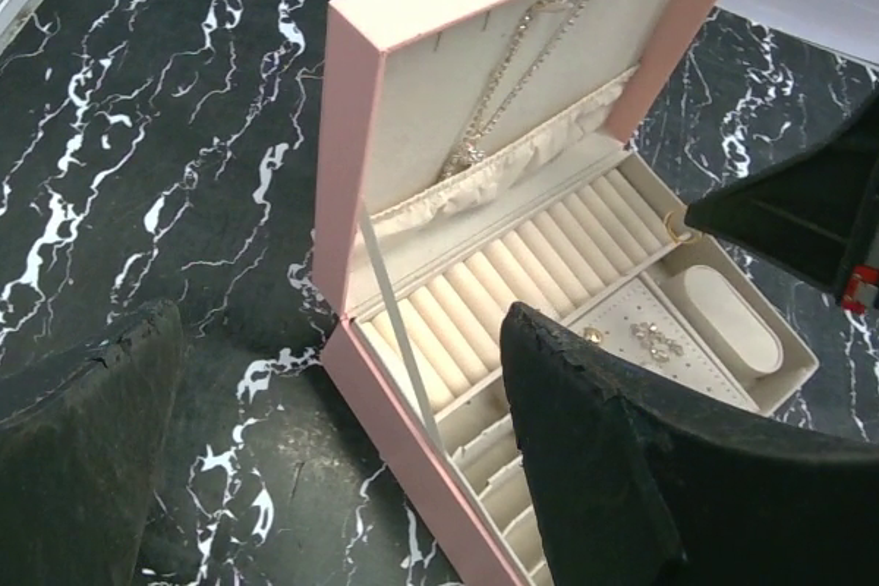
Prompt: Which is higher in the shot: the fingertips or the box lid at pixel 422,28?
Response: The box lid at pixel 422,28

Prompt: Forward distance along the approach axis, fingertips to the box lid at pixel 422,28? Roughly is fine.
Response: Approx. 0.09 m

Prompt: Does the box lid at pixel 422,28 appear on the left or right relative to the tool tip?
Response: Right

